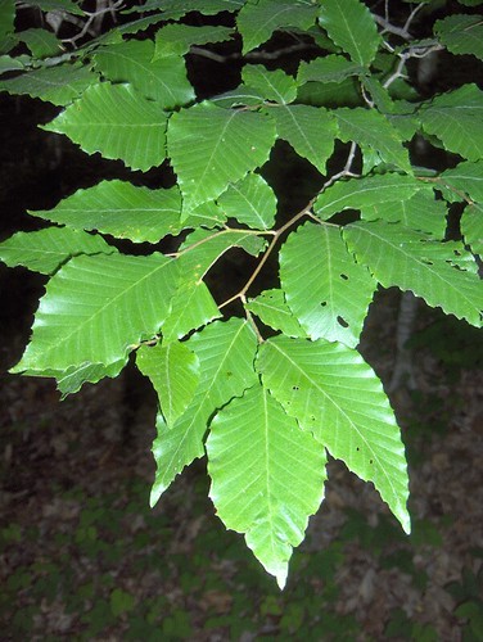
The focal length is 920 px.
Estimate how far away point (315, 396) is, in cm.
45.8
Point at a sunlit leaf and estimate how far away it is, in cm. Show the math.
Location: (339, 411)
Edges: (278, 337), (409, 529)
Span in the image = √((409 - 278)² + (529 - 337)²) = 232 px
True span ≈ 11.5 cm
Depth = focal length · true span / span in the image = 920 · 11.5 / 232 = 45.6 cm
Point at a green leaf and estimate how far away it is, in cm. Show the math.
Location: (263, 475)
Edges: (248, 390), (284, 583)
Span in the image = √((284 - 248)² + (583 - 390)²) = 196 px
True span ≈ 9.5 cm
Depth = focal length · true span / span in the image = 920 · 9.5 / 196 = 44.6 cm
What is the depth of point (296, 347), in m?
0.48
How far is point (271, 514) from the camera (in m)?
0.44
